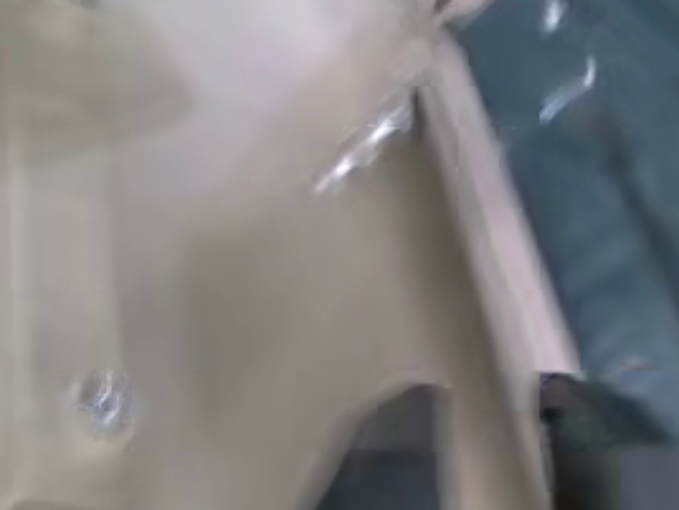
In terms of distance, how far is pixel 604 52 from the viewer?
357mm

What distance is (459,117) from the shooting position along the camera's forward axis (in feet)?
1.003

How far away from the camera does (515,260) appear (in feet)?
0.936

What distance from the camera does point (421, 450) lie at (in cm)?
7.7

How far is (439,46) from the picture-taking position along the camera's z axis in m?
0.335

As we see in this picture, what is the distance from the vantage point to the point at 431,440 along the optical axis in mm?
79

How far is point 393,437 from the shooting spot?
8.0 cm
